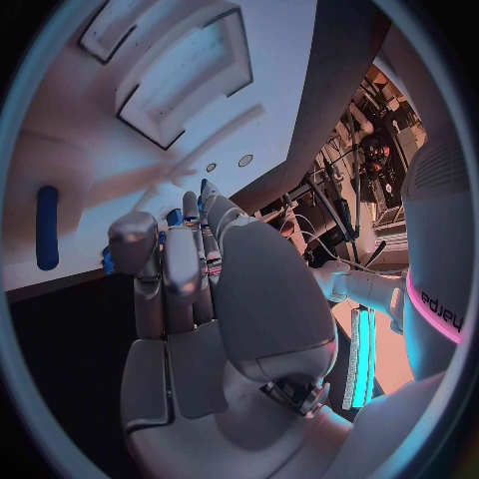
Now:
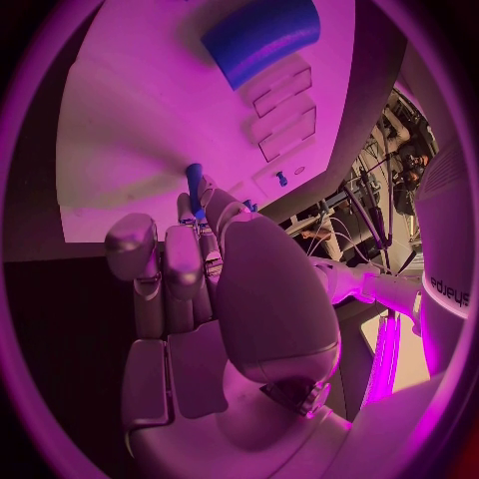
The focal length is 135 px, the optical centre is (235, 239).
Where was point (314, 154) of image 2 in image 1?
[267, 136]
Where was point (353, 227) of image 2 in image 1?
[318, 219]
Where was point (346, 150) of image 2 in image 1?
[312, 134]
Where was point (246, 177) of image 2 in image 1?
[159, 179]
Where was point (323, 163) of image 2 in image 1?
[282, 150]
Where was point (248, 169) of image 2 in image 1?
[156, 167]
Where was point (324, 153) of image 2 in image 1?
[282, 136]
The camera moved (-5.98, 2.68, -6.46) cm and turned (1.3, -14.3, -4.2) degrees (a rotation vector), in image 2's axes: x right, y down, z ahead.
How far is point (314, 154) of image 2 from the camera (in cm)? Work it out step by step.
Match in image 1: (267, 136)
Lens distortion: too large to triangulate
Depth ≈ 20.1 cm
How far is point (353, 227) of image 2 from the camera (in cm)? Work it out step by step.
Match in image 1: (318, 219)
Lens distortion: too large to triangulate
Depth ≈ 117.8 cm
